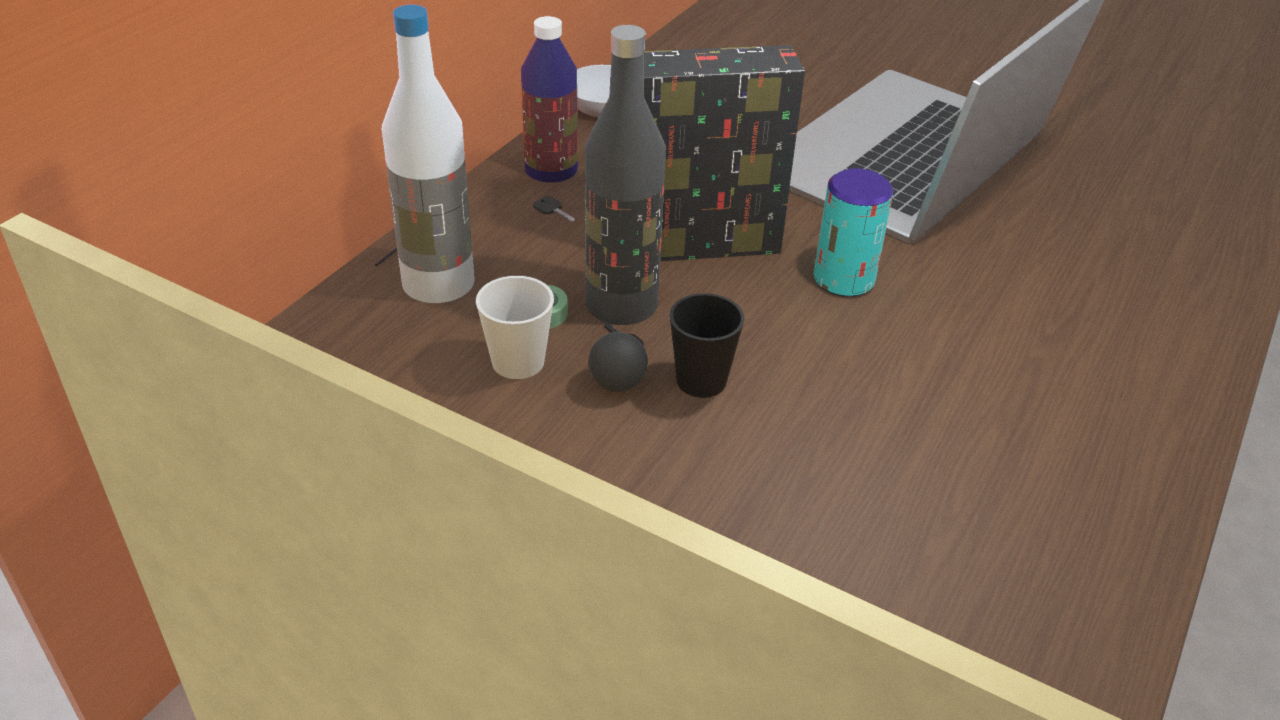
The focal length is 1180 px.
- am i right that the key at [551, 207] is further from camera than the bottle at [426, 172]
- Yes
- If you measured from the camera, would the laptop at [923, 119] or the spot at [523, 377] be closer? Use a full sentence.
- Checking the laptop at [923, 119] against the spot at [523, 377], the one with less depth is the spot at [523, 377].
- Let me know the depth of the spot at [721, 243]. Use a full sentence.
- From the viewpoint of this photo, the spot at [721, 243] is 4.2 ft away.
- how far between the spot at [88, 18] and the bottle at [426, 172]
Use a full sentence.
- The direct distance between the spot at [88, 18] and the bottle at [426, 172] works out to 1.4 ft.
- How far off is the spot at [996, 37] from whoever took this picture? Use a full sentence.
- In camera coordinates, the spot at [996, 37] has a depth of 5.7 ft.
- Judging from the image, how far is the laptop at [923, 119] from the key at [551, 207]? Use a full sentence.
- As the crow flies, the laptop at [923, 119] to the key at [551, 207] is 1.7 ft.
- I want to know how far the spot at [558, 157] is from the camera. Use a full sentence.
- The spot at [558, 157] appears at a camera distance of 4.5 ft.
